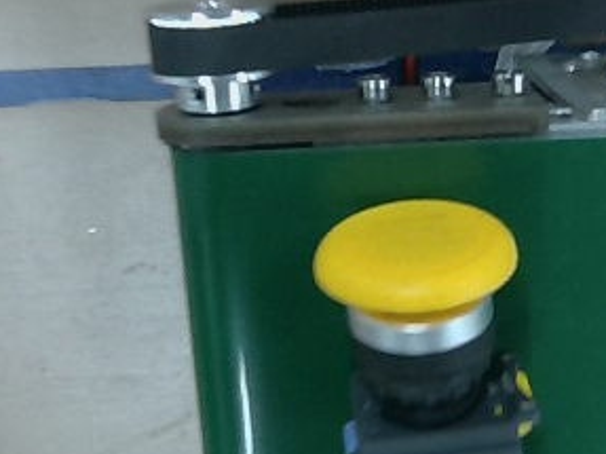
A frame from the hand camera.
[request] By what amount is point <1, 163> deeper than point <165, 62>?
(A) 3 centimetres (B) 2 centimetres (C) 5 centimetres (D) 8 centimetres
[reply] (D)
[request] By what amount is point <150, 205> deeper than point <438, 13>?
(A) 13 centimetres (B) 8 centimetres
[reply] (B)
